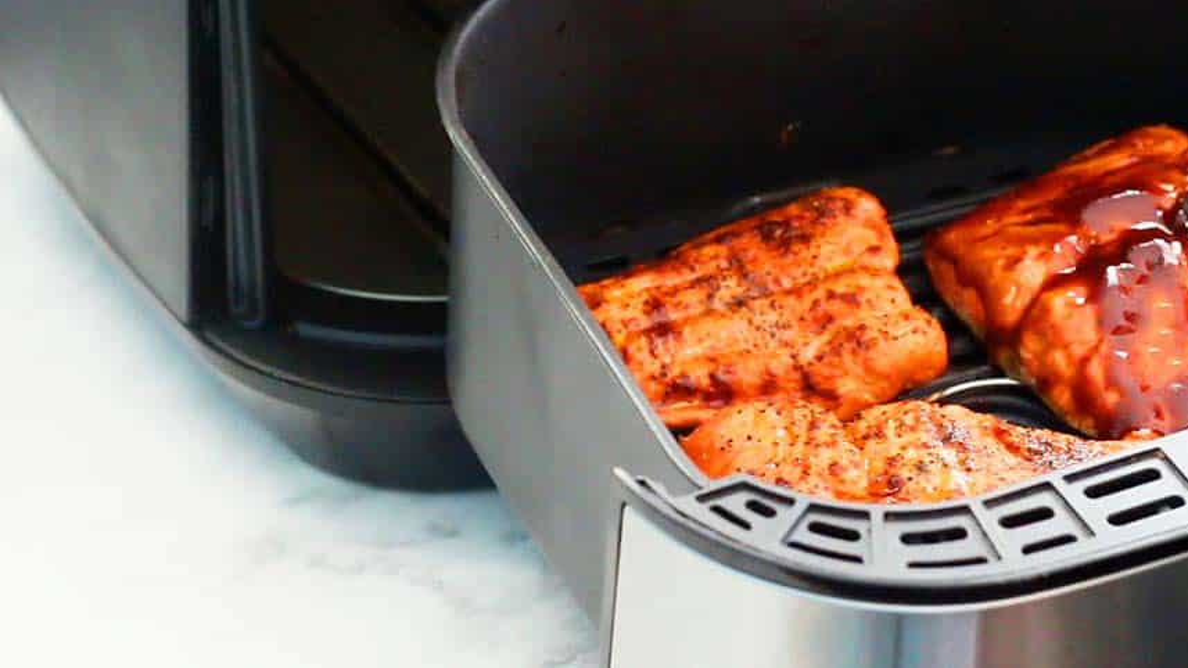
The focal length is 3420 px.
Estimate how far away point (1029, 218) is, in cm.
84.0
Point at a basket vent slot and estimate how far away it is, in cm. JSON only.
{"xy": [1133, 491], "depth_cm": 62.9}
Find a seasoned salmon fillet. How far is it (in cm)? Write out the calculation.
Pixel: (882, 449)
Endpoints: (682, 442), (1122, 449)
Span in the image = sqrt((1122 - 682)**2 + (449 - 442)**2) = 440 px
True span ~ 9.5 cm
Distance = focal length * true span / span in the image = 3420 * 9.5 / 440 = 73.8 cm
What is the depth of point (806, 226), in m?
0.83
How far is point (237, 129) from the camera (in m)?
0.78
